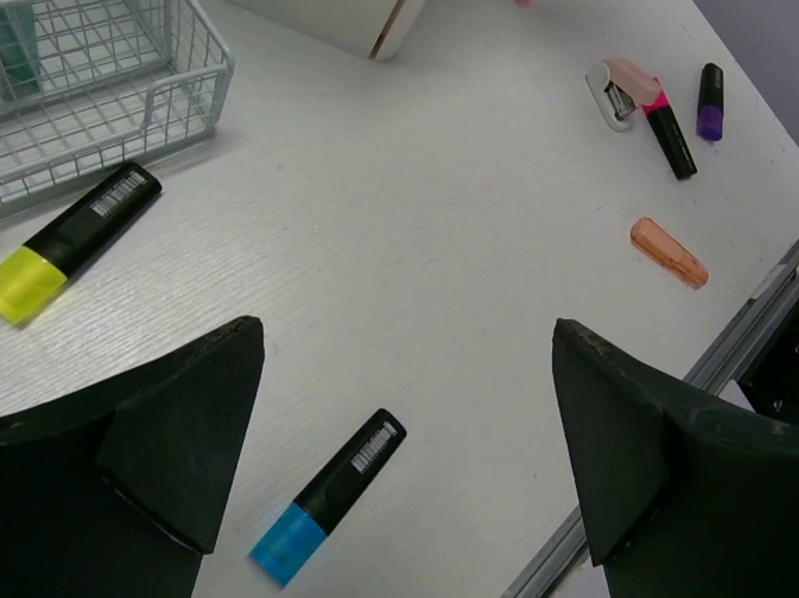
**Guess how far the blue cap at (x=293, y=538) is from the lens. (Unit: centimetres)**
28cm

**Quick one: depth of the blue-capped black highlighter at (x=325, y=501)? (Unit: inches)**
12in

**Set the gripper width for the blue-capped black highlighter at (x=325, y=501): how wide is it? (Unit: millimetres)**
25mm

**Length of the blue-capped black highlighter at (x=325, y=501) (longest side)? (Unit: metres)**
0.10m

